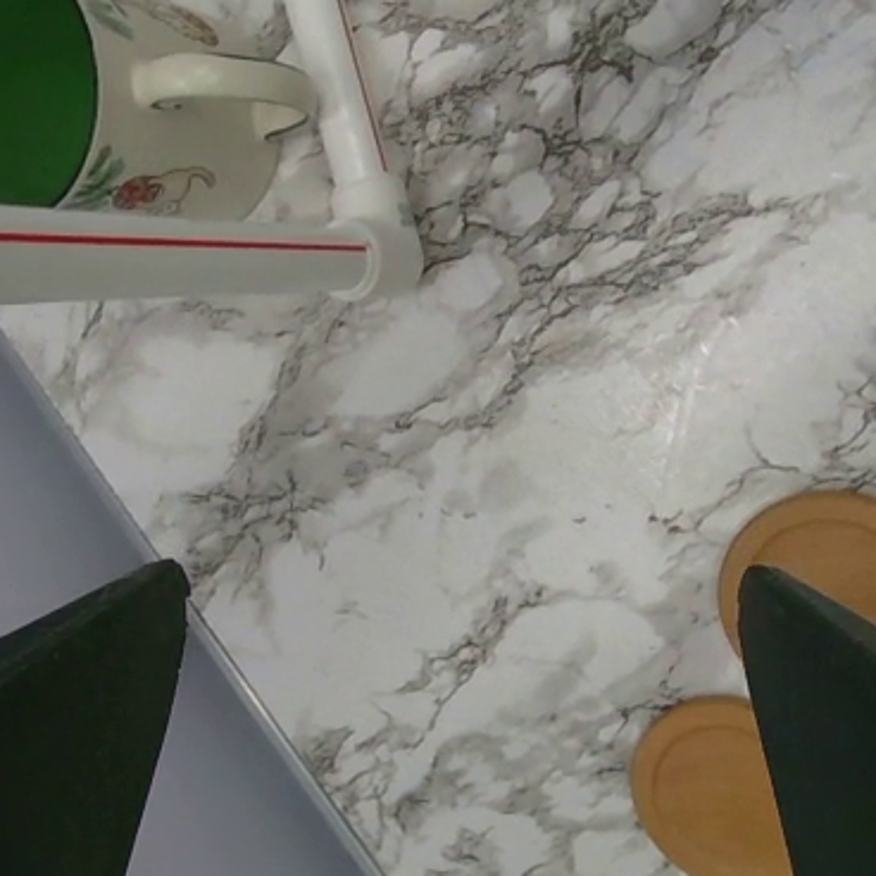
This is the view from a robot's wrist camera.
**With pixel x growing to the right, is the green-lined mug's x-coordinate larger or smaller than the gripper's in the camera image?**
smaller

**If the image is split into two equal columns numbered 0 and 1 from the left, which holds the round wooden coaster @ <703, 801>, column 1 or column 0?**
column 1

